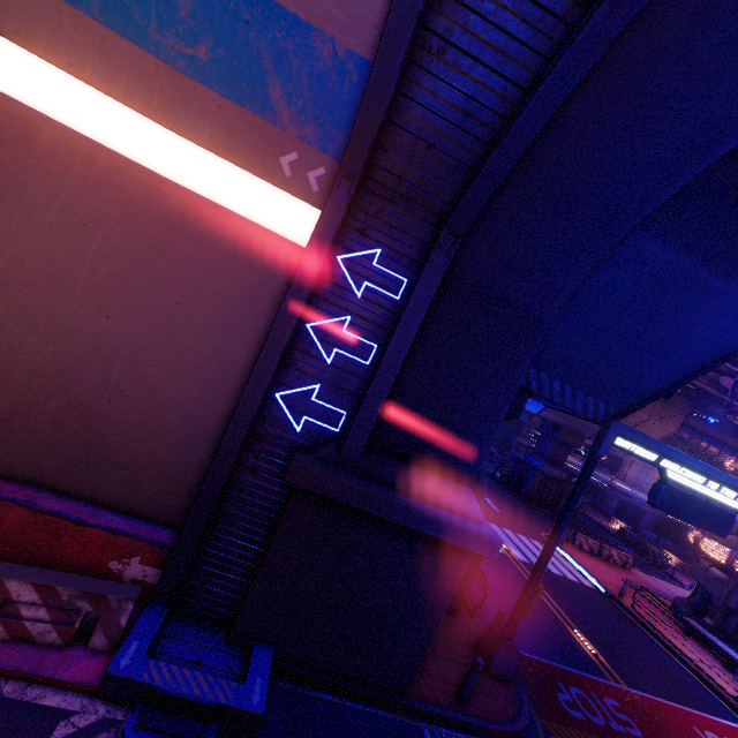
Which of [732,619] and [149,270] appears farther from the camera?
[732,619]

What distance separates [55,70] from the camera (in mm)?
6328

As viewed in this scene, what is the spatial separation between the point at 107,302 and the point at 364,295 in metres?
4.82

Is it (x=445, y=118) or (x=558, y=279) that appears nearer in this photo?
(x=445, y=118)

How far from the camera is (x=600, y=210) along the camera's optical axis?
6445 millimetres

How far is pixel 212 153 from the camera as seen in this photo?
278 inches

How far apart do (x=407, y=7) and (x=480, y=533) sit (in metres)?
8.28

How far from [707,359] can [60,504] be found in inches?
577

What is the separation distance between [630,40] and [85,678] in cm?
1166

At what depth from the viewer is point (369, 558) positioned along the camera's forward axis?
7.26m

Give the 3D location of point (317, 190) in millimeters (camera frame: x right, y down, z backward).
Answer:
(-959, -3331, -6898)

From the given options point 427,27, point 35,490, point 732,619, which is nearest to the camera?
point 427,27

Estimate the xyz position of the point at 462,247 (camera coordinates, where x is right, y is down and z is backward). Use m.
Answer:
(1.80, -2.33, -7.07)

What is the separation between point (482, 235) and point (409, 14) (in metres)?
3.44

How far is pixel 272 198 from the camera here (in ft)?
24.3

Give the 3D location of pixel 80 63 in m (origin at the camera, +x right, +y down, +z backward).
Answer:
(-4.65, -4.91, -5.94)

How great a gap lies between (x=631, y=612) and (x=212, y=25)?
26110 millimetres

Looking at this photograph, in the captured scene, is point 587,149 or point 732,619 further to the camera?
point 732,619

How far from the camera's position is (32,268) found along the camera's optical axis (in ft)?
21.5

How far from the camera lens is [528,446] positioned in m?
62.4

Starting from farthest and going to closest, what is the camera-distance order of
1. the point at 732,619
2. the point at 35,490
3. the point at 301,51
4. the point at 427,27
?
the point at 732,619 → the point at 35,490 → the point at 301,51 → the point at 427,27

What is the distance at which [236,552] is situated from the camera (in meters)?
7.27

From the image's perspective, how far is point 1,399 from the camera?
6734 millimetres
